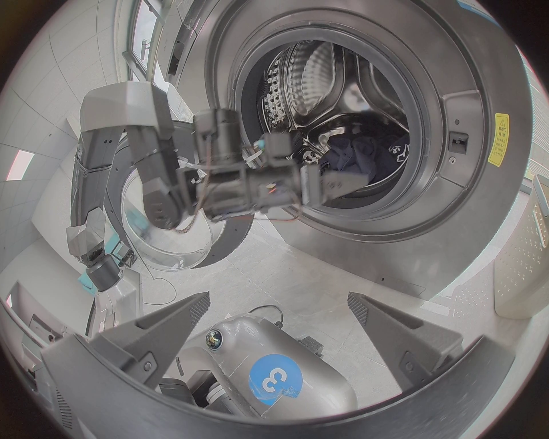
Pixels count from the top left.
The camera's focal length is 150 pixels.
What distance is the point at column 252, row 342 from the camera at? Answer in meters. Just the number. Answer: 0.245
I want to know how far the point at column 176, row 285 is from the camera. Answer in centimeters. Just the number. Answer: 90.1
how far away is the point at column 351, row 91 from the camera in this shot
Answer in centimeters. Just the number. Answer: 28.2
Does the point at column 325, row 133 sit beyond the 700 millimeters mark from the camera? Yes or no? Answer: No
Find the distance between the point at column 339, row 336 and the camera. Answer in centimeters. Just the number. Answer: 35.8
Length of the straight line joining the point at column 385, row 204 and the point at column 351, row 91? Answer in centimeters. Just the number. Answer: 32.0
